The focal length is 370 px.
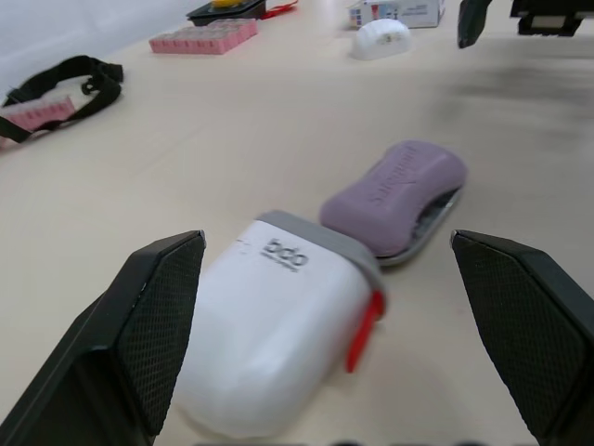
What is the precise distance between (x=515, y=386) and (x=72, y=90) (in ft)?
1.979

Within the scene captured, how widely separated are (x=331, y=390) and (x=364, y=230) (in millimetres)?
69

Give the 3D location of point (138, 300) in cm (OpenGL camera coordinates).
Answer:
(-2.8, -1.4, -6.3)

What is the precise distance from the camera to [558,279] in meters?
0.067

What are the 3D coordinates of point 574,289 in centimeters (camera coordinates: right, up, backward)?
(4.9, -1.3, -6.5)

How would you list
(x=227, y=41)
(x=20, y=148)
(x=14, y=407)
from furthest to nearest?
(x=227, y=41)
(x=20, y=148)
(x=14, y=407)

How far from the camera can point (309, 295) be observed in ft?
0.414

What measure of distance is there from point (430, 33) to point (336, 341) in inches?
16.33

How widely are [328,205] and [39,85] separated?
547 millimetres

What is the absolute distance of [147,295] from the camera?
0.065 m

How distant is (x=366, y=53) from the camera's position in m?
0.386

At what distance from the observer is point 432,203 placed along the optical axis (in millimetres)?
190

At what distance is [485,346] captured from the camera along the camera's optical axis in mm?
86

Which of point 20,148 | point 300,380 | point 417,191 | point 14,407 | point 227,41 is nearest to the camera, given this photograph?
point 14,407

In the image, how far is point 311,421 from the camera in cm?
12.4

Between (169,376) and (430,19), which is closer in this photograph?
(169,376)

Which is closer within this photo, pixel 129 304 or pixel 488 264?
pixel 129 304

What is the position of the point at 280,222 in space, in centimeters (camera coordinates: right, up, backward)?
(-0.8, -0.1, -15.8)

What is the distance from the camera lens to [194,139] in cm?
31.3

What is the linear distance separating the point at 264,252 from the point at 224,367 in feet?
0.164

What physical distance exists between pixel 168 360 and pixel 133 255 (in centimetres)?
2.3

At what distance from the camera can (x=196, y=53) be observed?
0.538 m

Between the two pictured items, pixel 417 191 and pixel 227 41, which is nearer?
pixel 417 191
